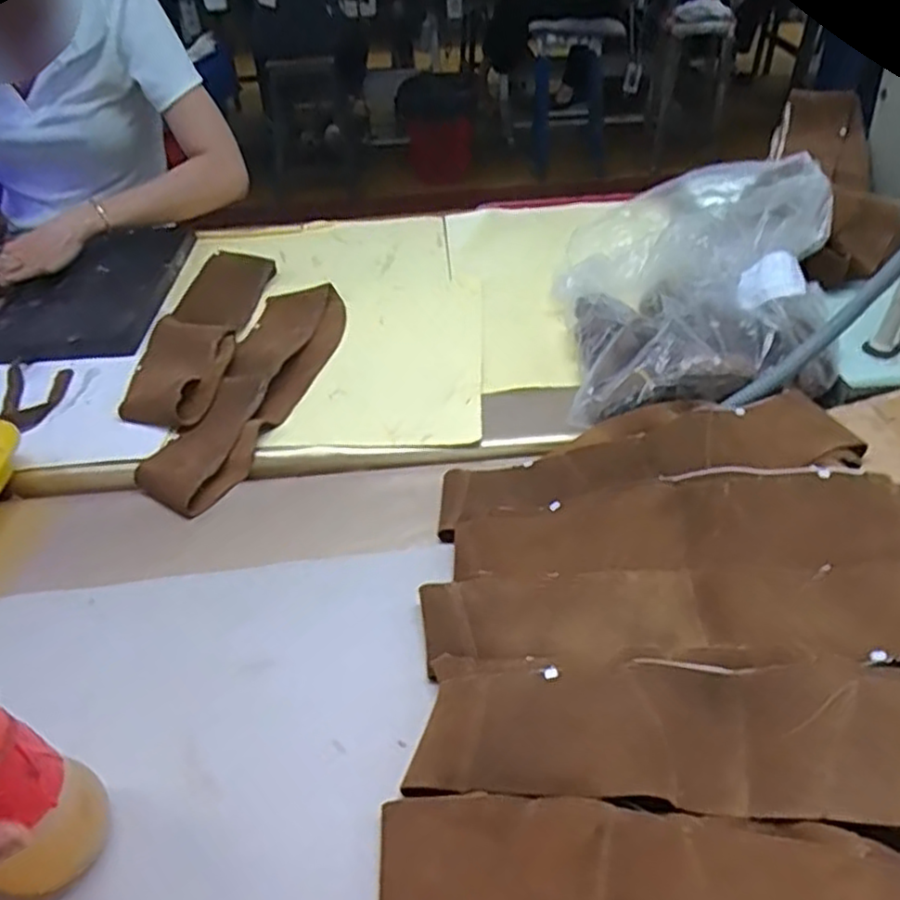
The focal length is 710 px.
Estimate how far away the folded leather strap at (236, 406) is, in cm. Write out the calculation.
Opposite edges: (335, 289), (165, 507)
Physical span ≈ 29.0 cm
Apparent span = √((335 − 165)² + (507 − 289)²) = 276 px
Distance from the camera = focal length × physical span / apparent span = 710 × 29.0 / 276 = 74.6 cm
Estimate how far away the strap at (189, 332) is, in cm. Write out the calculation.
Opposite edges: (237, 253), (153, 425)
Physical span ≈ 21.5 cm
Apparent span = √((237 − 153)² + (425 − 253)²) = 191 px
Distance from the camera = focal length × physical span / apparent span = 710 × 21.5 / 191 = 79.9 cm
